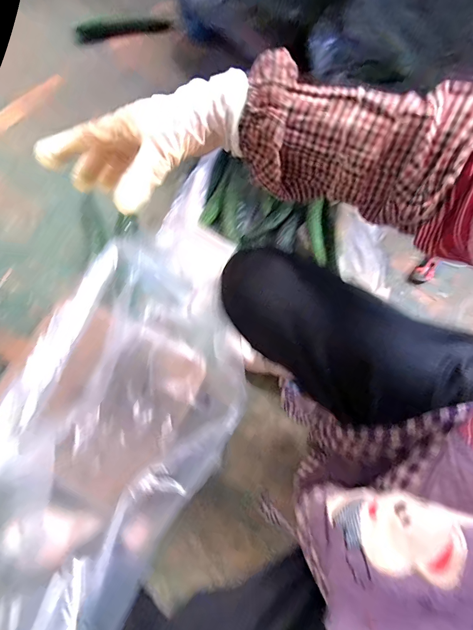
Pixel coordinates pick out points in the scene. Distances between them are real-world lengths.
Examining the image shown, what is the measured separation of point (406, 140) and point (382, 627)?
325mm

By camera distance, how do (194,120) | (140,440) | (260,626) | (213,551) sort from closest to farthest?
(194,120) < (260,626) < (140,440) < (213,551)

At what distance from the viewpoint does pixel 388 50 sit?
1.931 feet

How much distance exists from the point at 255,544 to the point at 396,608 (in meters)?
0.522

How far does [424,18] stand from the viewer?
52.8cm

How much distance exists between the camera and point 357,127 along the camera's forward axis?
247 millimetres

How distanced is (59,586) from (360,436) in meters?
0.312

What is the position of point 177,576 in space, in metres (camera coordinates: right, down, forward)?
(-0.112, 0.495, 0.618)

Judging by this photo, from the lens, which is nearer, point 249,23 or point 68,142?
point 68,142

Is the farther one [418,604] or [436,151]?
[436,151]

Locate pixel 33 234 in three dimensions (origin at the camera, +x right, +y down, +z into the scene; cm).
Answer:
(-55.3, -21.8, 88.8)

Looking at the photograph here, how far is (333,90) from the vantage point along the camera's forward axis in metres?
0.254

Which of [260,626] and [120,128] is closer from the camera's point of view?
[120,128]

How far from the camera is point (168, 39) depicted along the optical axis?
1044 mm

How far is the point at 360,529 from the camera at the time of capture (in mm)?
238

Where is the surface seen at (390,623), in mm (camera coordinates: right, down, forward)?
(95, 191, 201)

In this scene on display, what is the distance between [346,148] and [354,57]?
57.8 cm

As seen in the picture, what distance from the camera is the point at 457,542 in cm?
17.9

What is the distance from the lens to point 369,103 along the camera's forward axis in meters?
0.243

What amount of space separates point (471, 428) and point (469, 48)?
24.22 inches

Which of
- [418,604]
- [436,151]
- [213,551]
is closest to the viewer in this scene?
[418,604]

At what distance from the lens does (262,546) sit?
2.093 ft

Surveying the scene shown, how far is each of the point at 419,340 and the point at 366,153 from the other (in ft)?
0.653
